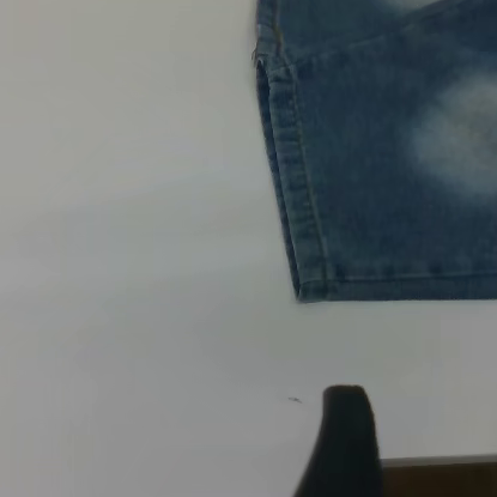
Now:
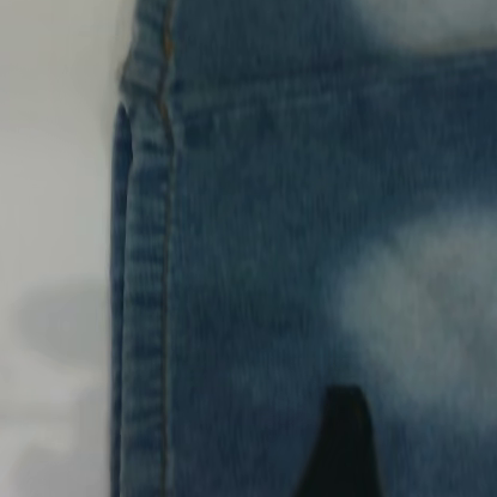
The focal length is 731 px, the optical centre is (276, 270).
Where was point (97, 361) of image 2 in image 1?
[267, 203]
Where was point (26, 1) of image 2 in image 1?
[200, 50]
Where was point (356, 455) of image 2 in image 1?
on the gripper
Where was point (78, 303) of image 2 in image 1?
[251, 178]
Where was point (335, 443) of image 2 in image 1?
on the gripper
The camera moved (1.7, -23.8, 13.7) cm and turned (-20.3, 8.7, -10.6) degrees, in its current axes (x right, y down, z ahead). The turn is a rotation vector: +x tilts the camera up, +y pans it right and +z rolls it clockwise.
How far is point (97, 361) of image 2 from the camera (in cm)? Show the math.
Same point in image 1: (267, 203)
Lens distortion: small
Corrected for the turn = (267, 203) rotated by (20.3, -8.7, 10.6) degrees = (188, -93)
Disparity in y = -93 - 361 = -454 px
Pixels from centre = -93 - 270 = -363 px
Depth = (focal length * move down - pixels from centre * move ahead) / disparity = (731 * (-23.8) - (-363) * 13.7) / (-454) = (-17397.8 - (-4973.1)) / (-454) = -12424.7 / (-454) = 27.4 cm
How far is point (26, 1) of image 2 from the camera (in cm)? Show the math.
Same point in image 1: (200, 50)
Lens distortion: small
Corrected for the turn = (200, 50) rotated by (20.3, -8.7, 10.6) degrees = (137, -318)
Disparity in y = -318 - 1 = -319 px
Pixels from centre = -318 - 270 = -588 px
Depth = (focal length * move down - pixels from centre * move ahead) / disparity = (731 * (-23.8) - (-588) * 13.7) / (-319) = (-17397.8 - (-8055.6)) / (-319) = -9342.2 / (-319) = 29.3 cm
